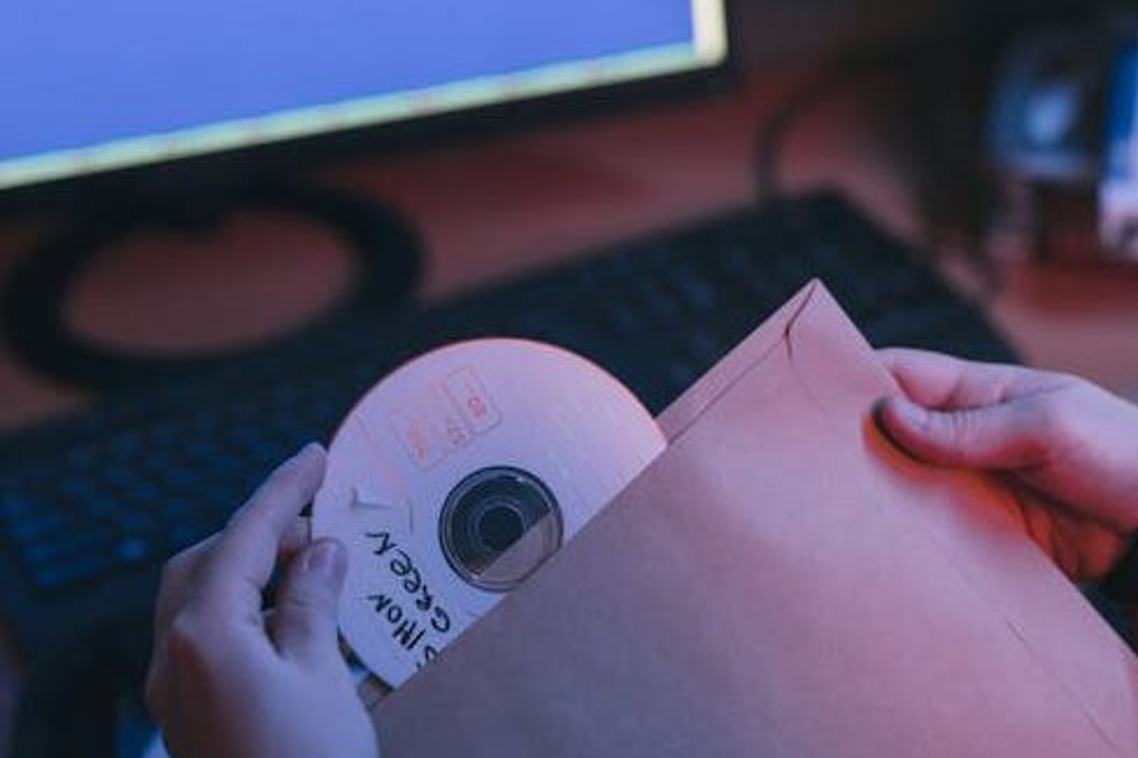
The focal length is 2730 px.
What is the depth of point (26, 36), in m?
1.196
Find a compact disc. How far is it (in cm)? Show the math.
Position in the image: (466, 489)
Edges: (340, 615), (592, 363)
Apparent span = √((592 - 340)² + (615 - 363)²) = 356 px
Real span ≈ 11.3 cm
Depth = focal length × real span / apparent span = 2730 × 11.3 / 356 = 86.7 cm
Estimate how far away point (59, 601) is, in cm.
107.9
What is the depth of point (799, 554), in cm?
88.4
